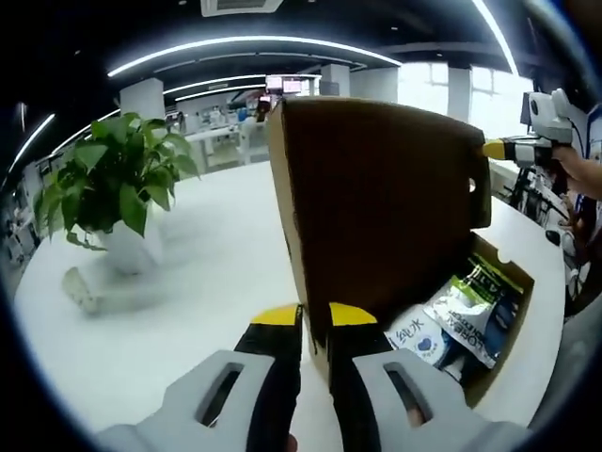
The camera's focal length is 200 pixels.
Question: Camera distance of the spot at pixel x=223, y=144 in centimetres? A rough figure will do. Don't use digits.
Answer: Four hundred eighty-one centimetres

Question: Say the depth of the spot at pixel x=281, y=236. Report lengths in centimetres. A rough figure will do. Don't use digits.
Answer: Forty-one centimetres

Question: What's the extra depth of the spot at pixel x=293, y=88 beyond the spot at pixel x=433, y=315 in centimetres? A rough figure will do. Don't use digits.
Answer: Two hundred seventy-one centimetres

Question: Which one's nearer, the spot at pixel x=234, y=62 or the spot at pixel x=261, y=252?
Answer: The spot at pixel x=261, y=252

Question: Is distance camera to the spot at pixel x=227, y=234 smaller than 80 centimetres? Answer yes or no.
Answer: Yes

